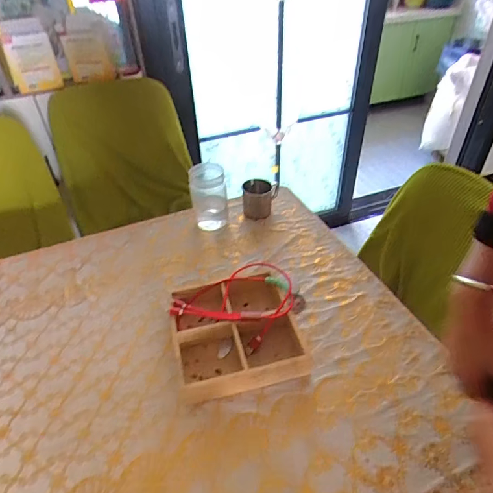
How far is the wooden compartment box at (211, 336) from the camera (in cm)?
64.1
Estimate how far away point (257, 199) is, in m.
0.872
